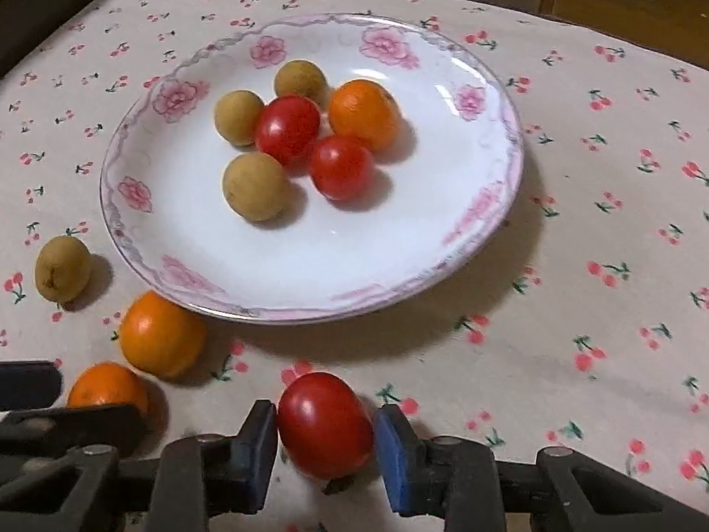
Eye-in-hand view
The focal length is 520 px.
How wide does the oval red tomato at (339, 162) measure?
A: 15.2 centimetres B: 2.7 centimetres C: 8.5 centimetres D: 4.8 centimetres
B
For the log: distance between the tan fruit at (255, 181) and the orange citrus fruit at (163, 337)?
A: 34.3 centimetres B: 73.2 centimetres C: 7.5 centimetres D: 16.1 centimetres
C
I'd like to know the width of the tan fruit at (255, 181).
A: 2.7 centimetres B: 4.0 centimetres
A
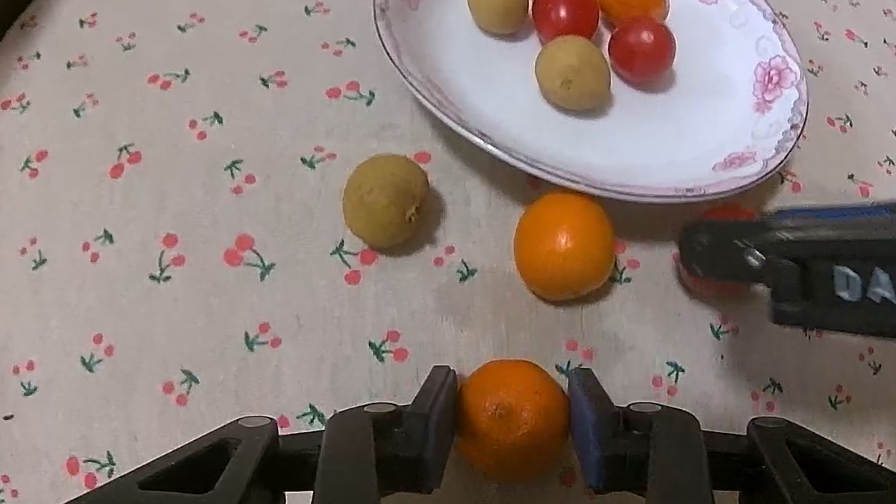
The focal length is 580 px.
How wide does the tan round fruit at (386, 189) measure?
2.6 centimetres
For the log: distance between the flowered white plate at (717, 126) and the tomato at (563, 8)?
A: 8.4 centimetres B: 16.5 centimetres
A
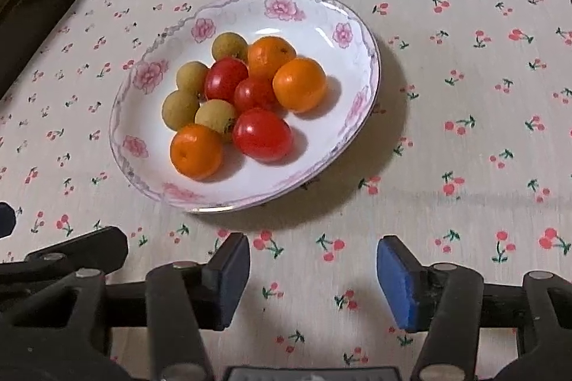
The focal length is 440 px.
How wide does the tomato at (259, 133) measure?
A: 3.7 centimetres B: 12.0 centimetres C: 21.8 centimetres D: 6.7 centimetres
A
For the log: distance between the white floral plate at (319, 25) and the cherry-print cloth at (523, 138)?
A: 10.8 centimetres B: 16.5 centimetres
B
